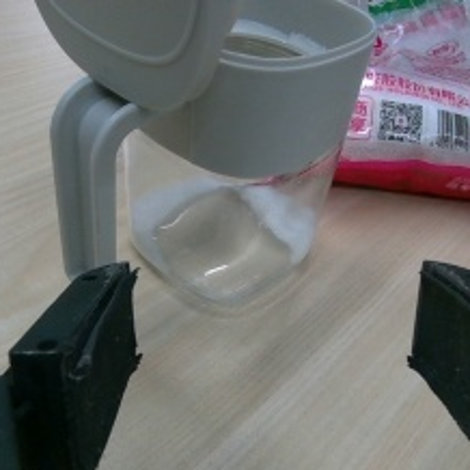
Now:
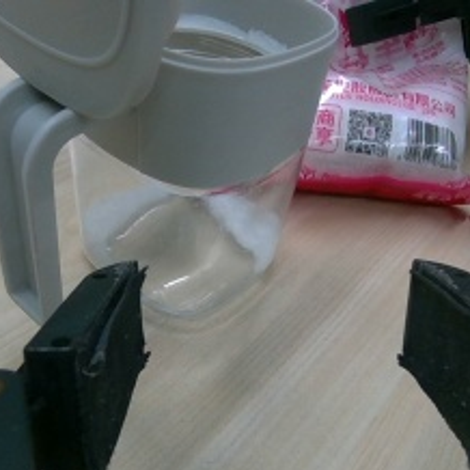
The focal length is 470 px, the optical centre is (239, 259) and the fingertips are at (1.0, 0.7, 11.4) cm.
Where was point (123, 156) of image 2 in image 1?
[176, 148]
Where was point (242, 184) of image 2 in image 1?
[284, 175]
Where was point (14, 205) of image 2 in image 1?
[78, 192]
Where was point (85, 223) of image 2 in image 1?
[134, 213]
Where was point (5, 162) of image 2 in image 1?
[72, 153]
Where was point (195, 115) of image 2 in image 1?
[243, 110]
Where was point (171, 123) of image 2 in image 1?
[222, 117]
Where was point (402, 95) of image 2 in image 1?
[431, 88]
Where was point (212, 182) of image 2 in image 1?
[256, 172]
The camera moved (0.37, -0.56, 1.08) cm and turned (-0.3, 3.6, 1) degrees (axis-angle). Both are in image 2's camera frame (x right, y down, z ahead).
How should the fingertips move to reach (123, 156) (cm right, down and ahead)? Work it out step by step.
In image 1: (176, 148)
Lens distortion: small
Without the rotation = (176, 148) rotated by (0.3, -3.6, -1) degrees = (144, 146)
Disparity in x = 144 - 123 = 21 px
Pixels from centre = 144 - 239 = -95 px
Depth = (focal length * move right - pixels from centre * move ahead) / disparity = (470 * 0.37 - (-95) * 1.08) / 21 = (173.9 - (-102.6)) / 21 = 276.5 / 21 = 13.2 cm
Right of the camera = (x - centre x) * depth / focal length = (123 - 239) * 13.2 / 470 = -3.3 cm
Down from the camera = (y - centre y) * depth / focal length = (156 - 259) * 13.2 / 470 = -2.9 cm
Offset = (right, down, depth) - fingertips = (-3.3, -2.9, 13.2) - (1.0, 0.7, 11.4) = (-4.3, -3.6, 1.8) cm
Would the fingertips close on that exact spot? no
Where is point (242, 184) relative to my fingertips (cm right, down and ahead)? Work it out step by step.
In image 1: (284, 175)
Lens distortion: small
Without the rotation = (284, 175) rotated by (0.3, -3.6, -1) degrees = (253, 172)
Disparity in y = 172 - 184 = -12 px
Pixels from centre = 172 - 259 = -87 px
Depth = (focal length * move down - pixels from centre * move ahead) / disparity = (470 * (-0.56) - (-87) * 1.08) / (-12) = (-263.2 - (-93.96)) / (-12) = -169.24 / (-12) = 14.1 cm
Right of the camera = (x - centre x) * depth / focal length = (242 - 239) * 14.1 / 470 = 0.1 cm
Down from the camera = (y - centre y) * depth / focal length = (184 - 259) * 14.1 / 470 = -2.2 cm
Offset = (right, down, depth) - fingertips = (0.1, -2.2, 14.1) - (1.0, 0.7, 11.4) = (-0.9, -2.9, 2.7) cm
Would the fingertips close on that exact spot? no
